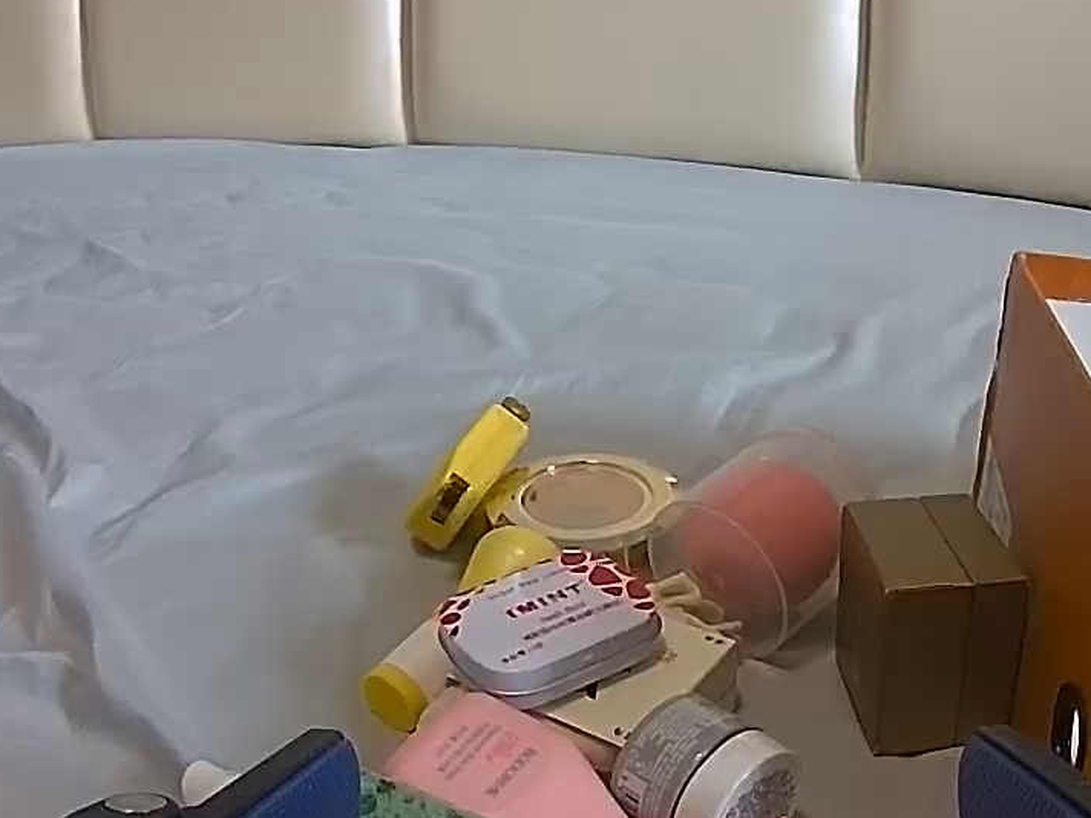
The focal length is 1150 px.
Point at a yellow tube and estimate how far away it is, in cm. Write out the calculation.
Position in the image: (474, 455)
Edges: (422, 552), (526, 406)
Size in pixels = sqrt((526 - 422)^2 + (552 - 406)^2) = 179 px
True size: about 6.7 cm
Distance from the camera = focal length * true size / size in pixels = 1150 * 6.7 / 179 = 43.0 cm
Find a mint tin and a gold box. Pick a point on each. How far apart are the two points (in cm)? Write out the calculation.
Mint tin: pixel (555, 624), depth: about 30.6 cm
Gold box: pixel (930, 624), depth: about 30.1 cm
Difference in the image plane: about 10.1 cm
Depth difference = 30.6 - 30.1 = 0.5 cm
Total distance = sqrt(difference in the image plane^2 + depth difference^2) = sqrt(10.1^2 + 0.5^2) = 10.1 cm
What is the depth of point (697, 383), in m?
0.563
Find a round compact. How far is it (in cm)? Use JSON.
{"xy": [581, 497], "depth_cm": 41.1}
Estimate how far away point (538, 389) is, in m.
0.555
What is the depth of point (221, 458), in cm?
48.2
